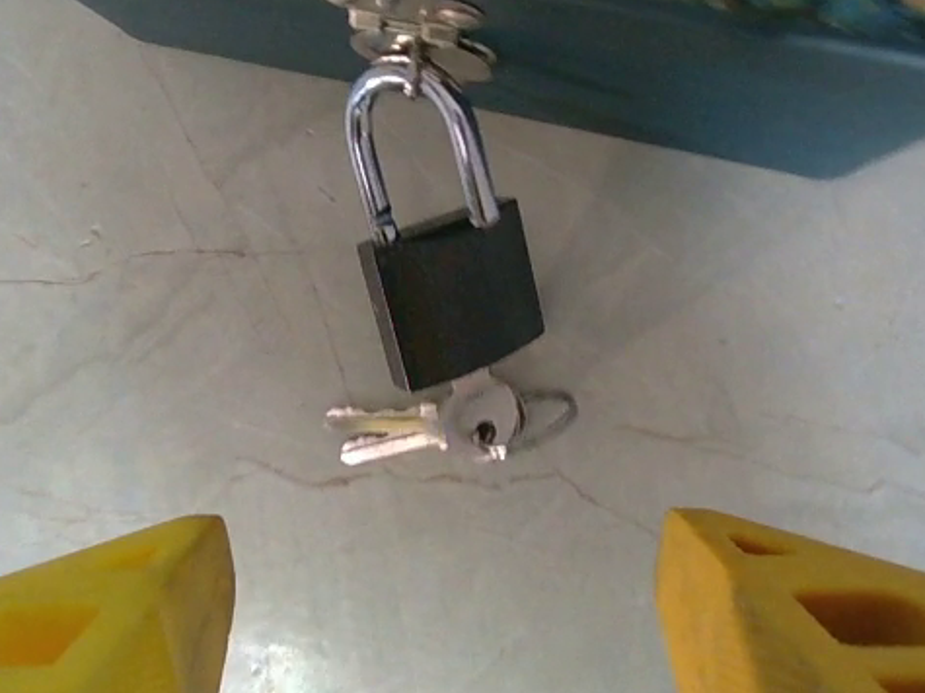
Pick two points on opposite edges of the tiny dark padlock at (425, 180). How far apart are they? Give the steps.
True size ≈ 5.6 cm
Endpoints: (395, 57), (473, 370)
Apparent size = √((473 - 395)² + (370 - 57)²) = 323 px
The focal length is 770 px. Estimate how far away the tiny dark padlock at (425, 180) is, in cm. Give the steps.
Distance = focal length · true size / apparent size = 770 · 5.6 / 323 = 13.3 cm
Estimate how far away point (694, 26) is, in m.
0.09
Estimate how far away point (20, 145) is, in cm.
17.7
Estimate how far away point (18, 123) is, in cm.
17.8
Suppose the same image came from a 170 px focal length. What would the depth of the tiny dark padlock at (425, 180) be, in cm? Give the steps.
Distance = focal length · true size / apparent size = 170 · 5.6 / 323 = 2.9 cm
